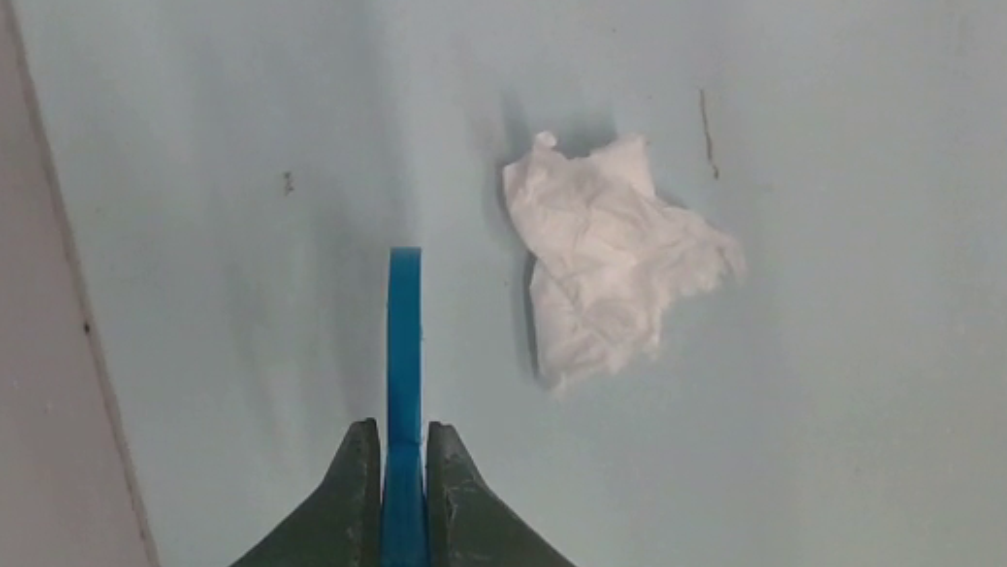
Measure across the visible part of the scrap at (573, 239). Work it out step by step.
Actual span ≈ 7.1 cm
Edge pixels: (507, 166), (661, 336)
Span in pixels = √((661 - 507)² + (336 - 166)²) = 229 px
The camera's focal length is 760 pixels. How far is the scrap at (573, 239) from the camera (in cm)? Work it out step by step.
Depth = focal length × actual span / span in pixels = 760 × 7.1 / 229 = 23.6 cm
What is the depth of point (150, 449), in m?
0.320
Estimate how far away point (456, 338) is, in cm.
25.8
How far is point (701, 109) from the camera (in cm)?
21.5
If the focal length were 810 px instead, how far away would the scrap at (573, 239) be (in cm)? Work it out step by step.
Depth = focal length × actual span / span in pixels = 810 × 7.1 / 229 = 25.1 cm
